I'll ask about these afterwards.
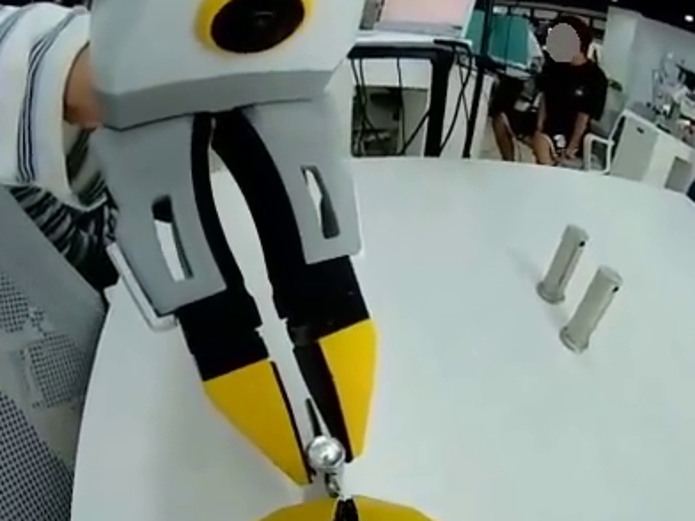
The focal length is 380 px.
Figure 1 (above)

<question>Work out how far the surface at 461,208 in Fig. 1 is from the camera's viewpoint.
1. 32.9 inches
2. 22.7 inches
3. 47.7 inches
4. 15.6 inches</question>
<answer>4</answer>
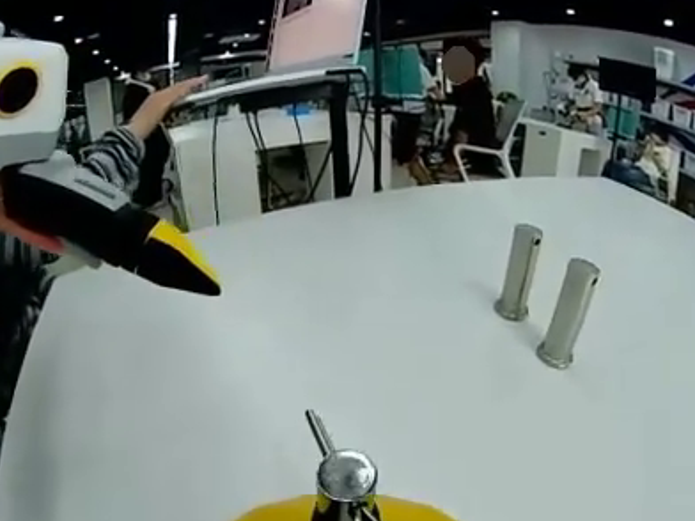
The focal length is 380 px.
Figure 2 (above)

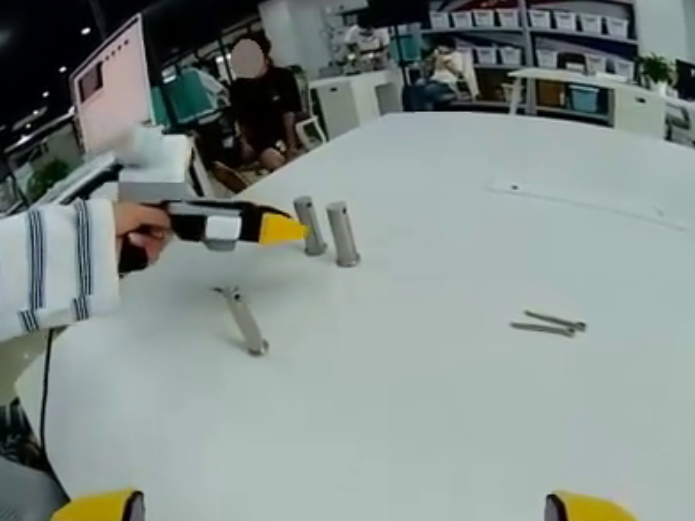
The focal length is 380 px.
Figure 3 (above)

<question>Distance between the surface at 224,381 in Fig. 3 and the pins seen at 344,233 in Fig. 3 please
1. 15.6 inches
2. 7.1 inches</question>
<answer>2</answer>
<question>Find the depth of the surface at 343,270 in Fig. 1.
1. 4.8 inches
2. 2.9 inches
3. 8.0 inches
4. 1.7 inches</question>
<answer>1</answer>
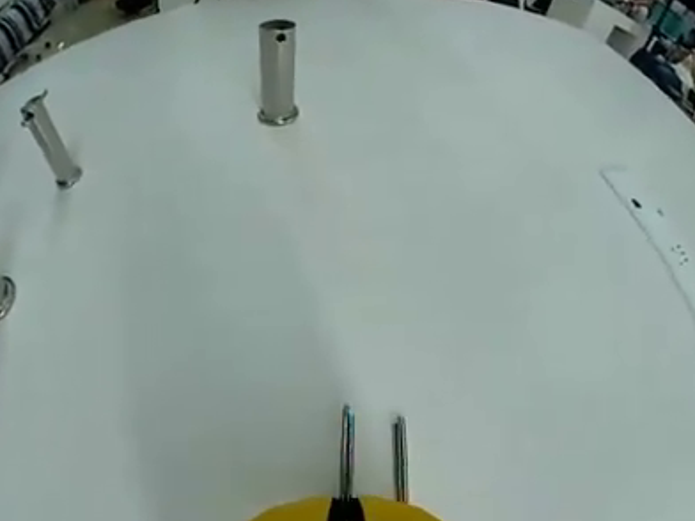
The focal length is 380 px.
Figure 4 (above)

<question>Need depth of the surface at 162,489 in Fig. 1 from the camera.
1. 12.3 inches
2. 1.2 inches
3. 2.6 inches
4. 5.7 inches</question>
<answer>4</answer>
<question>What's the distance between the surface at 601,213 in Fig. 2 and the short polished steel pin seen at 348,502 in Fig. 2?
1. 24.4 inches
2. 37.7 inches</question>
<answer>1</answer>
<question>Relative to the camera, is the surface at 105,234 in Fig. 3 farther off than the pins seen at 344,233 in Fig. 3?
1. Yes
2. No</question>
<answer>2</answer>
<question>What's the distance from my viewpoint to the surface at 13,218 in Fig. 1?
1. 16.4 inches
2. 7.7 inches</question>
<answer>2</answer>
